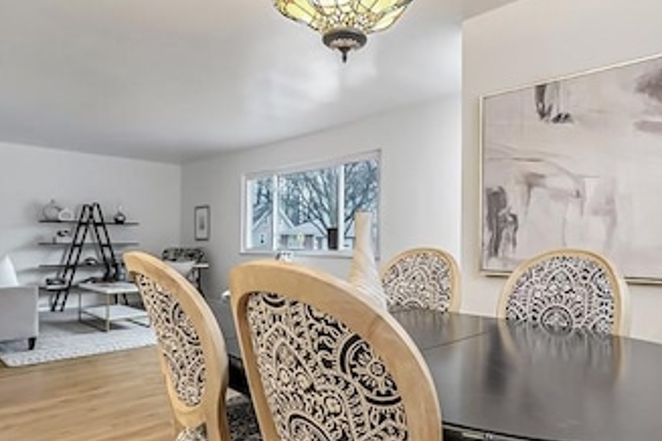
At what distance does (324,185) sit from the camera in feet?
19.4

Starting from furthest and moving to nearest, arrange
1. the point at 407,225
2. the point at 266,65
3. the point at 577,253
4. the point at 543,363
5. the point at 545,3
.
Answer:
the point at 407,225, the point at 266,65, the point at 545,3, the point at 577,253, the point at 543,363

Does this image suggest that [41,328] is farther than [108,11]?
Yes

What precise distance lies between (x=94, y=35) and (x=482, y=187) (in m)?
2.49

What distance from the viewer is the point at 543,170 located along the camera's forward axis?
2.54 m

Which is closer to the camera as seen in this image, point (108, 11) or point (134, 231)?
point (108, 11)

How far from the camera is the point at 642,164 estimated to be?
2.21 metres

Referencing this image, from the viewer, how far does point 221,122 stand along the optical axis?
5.36 m

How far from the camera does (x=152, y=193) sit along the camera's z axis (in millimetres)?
7965

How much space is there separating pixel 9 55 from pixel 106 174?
4095mm

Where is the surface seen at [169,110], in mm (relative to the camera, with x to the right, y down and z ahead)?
(-1530, -1031, 4927)

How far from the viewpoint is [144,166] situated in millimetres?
7894

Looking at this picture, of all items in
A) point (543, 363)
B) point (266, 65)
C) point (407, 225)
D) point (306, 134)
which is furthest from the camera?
point (306, 134)

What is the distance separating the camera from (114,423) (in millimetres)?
2723

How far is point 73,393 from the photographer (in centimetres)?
324

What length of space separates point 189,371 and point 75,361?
10.9ft

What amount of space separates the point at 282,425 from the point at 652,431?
0.61 meters

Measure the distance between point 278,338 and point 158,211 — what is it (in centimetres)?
764

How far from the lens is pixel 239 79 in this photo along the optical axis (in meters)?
4.01

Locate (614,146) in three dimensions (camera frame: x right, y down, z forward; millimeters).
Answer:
(1287, -328, 2303)

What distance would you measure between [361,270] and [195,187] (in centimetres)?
692

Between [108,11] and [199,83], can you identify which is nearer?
[108,11]

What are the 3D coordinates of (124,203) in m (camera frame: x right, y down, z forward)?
(-3.06, -0.23, 7.67)
